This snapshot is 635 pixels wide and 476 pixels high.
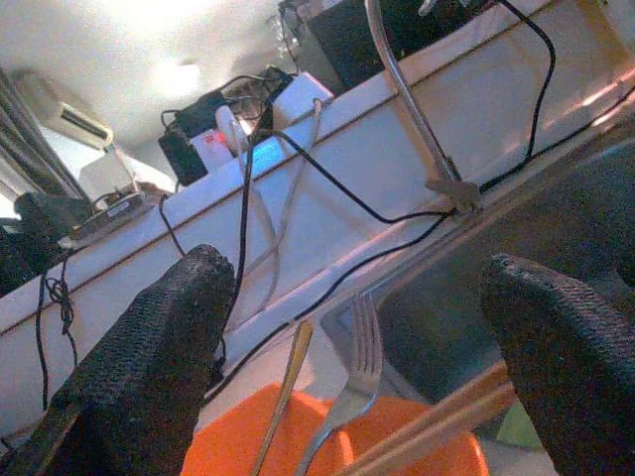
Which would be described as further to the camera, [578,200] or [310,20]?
[310,20]

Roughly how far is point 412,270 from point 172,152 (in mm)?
391

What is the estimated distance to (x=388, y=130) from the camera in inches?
22.76

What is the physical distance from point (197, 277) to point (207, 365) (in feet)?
0.063

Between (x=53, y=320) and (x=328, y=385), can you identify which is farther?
(x=53, y=320)

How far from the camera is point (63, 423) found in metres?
0.053

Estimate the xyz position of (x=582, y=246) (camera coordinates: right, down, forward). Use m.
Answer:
(0.360, 0.012, 0.542)

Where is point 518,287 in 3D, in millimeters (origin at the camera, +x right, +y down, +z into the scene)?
(42, 10, 84)

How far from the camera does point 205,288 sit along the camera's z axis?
87mm

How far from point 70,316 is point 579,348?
0.551 meters

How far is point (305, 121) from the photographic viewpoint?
555 millimetres

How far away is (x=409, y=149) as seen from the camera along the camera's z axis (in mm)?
587

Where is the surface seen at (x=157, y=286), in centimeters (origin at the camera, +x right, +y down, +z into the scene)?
(-3.2, 0.9, 7.8)

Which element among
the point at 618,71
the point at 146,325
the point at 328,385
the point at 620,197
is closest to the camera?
the point at 146,325

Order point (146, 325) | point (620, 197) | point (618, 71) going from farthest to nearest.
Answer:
1. point (618, 71)
2. point (620, 197)
3. point (146, 325)

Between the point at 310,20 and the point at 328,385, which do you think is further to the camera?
the point at 310,20

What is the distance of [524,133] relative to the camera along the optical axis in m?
0.636

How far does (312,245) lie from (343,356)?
0.696ft

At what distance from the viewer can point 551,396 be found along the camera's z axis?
74mm

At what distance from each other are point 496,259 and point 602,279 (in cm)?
56.3

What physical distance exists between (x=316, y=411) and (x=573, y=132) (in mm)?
641

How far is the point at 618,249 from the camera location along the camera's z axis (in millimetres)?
539

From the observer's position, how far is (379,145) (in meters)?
0.579
